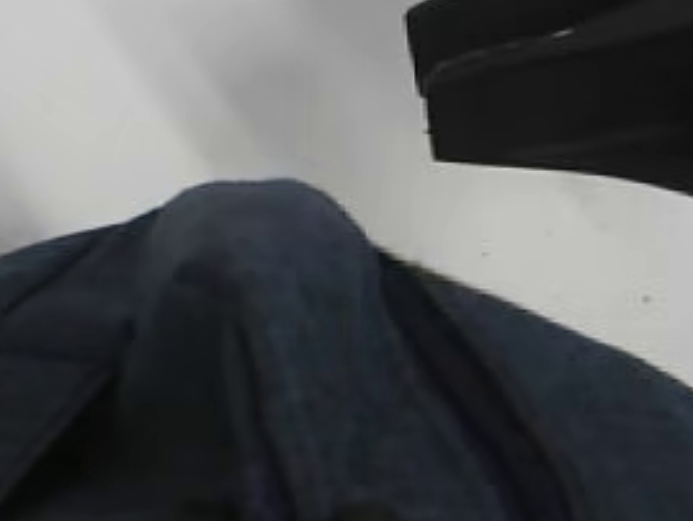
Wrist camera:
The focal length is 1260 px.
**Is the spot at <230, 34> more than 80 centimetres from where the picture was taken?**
No.

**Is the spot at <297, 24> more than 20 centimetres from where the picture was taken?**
Yes.

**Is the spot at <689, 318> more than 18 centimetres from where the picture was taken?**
Yes.

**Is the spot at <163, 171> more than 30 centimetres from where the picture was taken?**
Yes.

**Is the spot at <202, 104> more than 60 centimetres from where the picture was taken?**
No.

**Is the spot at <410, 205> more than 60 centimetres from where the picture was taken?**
No.

